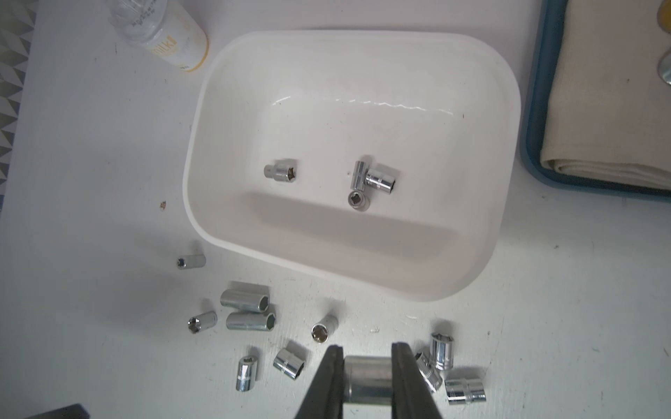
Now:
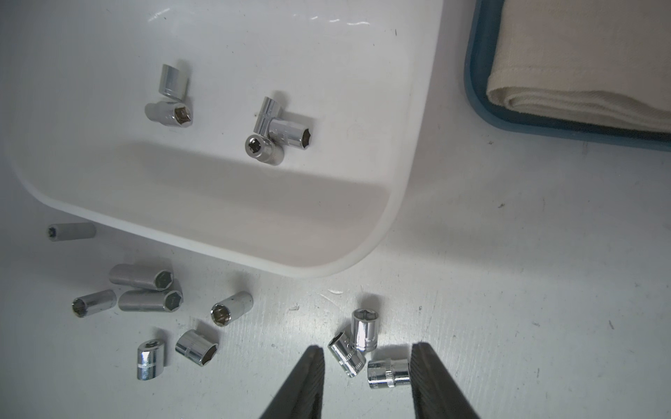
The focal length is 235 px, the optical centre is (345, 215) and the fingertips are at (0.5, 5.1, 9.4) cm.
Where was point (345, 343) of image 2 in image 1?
[424, 362]
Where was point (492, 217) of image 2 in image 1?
[548, 257]
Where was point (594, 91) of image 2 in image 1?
[629, 163]
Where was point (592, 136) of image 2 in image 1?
[629, 193]
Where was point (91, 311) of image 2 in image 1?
[202, 328]
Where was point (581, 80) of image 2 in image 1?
[619, 155]
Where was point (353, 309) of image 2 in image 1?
[428, 332]
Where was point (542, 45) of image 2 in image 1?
[584, 129]
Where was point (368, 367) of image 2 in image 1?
[445, 384]
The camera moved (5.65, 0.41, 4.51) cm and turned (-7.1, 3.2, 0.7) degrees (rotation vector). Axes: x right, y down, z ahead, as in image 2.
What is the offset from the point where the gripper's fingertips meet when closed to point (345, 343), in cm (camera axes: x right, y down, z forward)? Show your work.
Match in image 1: (424, 362)
Lens distortion: small
Corrected for the turn = (424, 362) rotated by (7.1, -3.2, -0.7) degrees = (407, 321)
Parallax in x = 407 − 345 = 62 px
Pixels from centre = 407 − 345 = 62 px
Depth = (focal length × move right − pixels from centre × move ahead) / parallax = (235 × 5.65 − 62 × 4.51) / 62 = (1327.75 − 279.62) / 62 = 1048.13 / 62 = 16.9 cm
Right of the camera ≈ 0.0 cm
Down from the camera ≈ 8.6 cm
From the fingertips = (right, down, depth) − fingertips = (0.0, 8.6, 16.9) − (0.5, 5.1, 9.4) = (-0.5, 3.5, 7.5) cm
Would closing now pinch that exact spot? no
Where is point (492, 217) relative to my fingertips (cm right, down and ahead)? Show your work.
Match in image 1: (548, 257)
Lens distortion: small
Corrected for the turn = (548, 257) rotated by (7.1, -3.2, -0.7) degrees = (524, 224)
Parallax in x = 524 − 492 = 32 px
Pixels from centre = 524 − 345 = 179 px
Depth = (focal length × move right − pixels from centre × move ahead) / parallax = (235 × 5.65 − 179 × 4.51) / 32 = (1327.75 − 807.29) / 32 = 520.46 / 32 = 16.3 cm
Right of the camera = (x − centre x) × depth / focal length = (492 − 345) × 16.3 / 235 = 10.2 cm
Down from the camera = (y − centre y) × depth / focal length = (217 − 215) × 16.3 / 235 = 0.1 cm
From the fingertips = (right, down, depth) − fingertips = (10.2, 0.1, 16.3) − (0.5, 5.1, 9.4) = (9.7, -5.0, 6.9) cm
Would closing now pinch that exact spot? no
